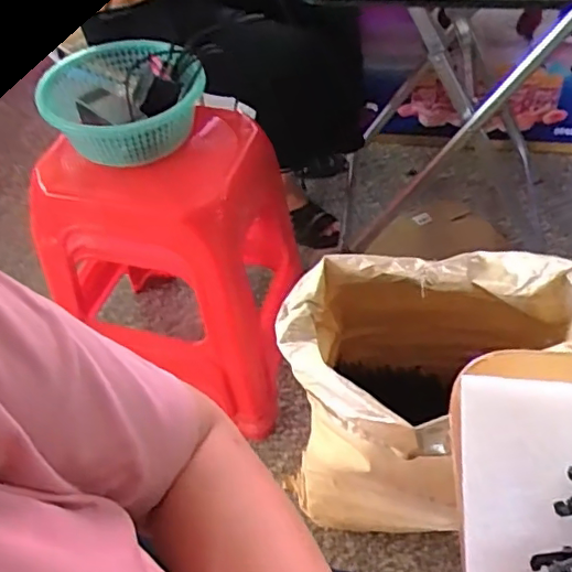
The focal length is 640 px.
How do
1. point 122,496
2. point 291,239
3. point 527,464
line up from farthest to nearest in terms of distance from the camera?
point 291,239
point 527,464
point 122,496

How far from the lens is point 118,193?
946 millimetres

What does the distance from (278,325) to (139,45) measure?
22.14 inches

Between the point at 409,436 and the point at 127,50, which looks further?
the point at 127,50

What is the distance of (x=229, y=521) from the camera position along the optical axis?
1.125ft

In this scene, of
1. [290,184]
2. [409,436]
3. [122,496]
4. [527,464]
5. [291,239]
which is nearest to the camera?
[122,496]

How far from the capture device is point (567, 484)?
0.386 metres

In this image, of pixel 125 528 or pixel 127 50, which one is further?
pixel 127 50

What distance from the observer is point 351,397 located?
67.7 cm

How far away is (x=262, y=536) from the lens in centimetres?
34.1

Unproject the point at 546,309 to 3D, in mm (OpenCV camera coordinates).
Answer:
(347, 31, 848)

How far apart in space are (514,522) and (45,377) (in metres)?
0.277

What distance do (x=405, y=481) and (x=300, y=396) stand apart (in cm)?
43.2

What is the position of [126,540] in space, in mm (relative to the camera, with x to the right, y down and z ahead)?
(-75, 120, 301)

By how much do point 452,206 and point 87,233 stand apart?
3.268ft

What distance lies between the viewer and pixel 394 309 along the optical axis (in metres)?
1.007

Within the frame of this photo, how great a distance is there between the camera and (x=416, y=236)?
5.491 feet

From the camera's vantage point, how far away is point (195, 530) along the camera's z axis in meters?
0.340

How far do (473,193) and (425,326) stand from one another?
2.418 feet

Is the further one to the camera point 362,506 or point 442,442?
point 362,506

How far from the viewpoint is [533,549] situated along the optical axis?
0.364 meters

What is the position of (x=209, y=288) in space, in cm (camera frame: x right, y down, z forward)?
(-12.3, 0.4, 103.4)

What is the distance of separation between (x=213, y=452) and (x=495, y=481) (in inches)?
6.87
